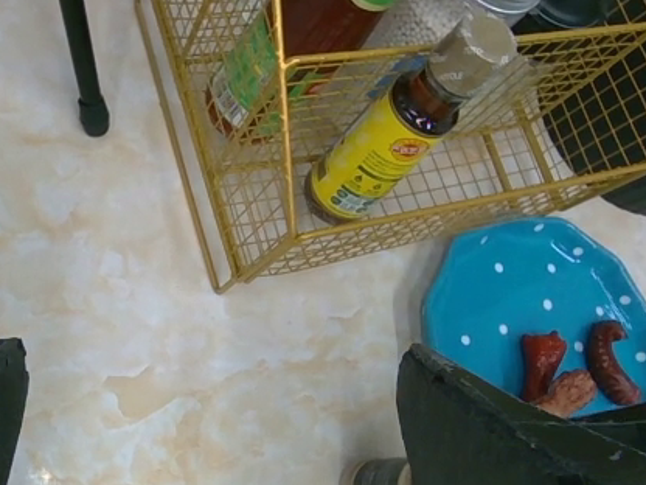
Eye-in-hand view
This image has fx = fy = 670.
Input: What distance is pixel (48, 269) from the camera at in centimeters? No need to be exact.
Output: 37cm
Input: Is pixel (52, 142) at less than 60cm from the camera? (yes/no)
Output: yes
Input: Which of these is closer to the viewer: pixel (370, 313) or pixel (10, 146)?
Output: pixel (10, 146)
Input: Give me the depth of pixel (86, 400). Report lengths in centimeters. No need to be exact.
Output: 36cm
